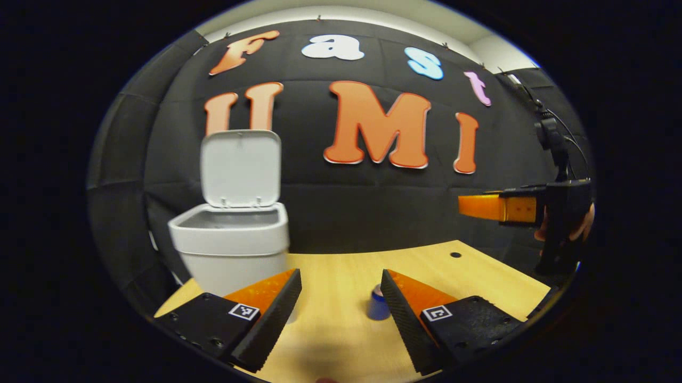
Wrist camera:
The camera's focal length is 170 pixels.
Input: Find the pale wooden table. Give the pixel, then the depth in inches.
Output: [341, 276], 18.1 inches
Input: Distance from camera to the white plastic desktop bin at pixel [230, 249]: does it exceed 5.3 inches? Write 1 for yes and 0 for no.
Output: 1
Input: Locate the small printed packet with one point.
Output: Small printed packet not visible
